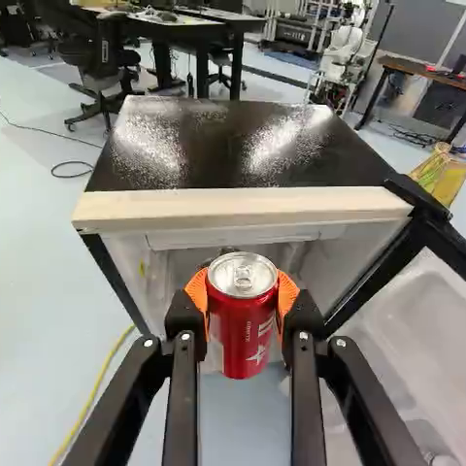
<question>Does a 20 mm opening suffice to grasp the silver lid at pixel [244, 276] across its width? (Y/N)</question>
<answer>N</answer>
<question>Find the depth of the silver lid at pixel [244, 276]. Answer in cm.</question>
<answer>17.6 cm</answer>
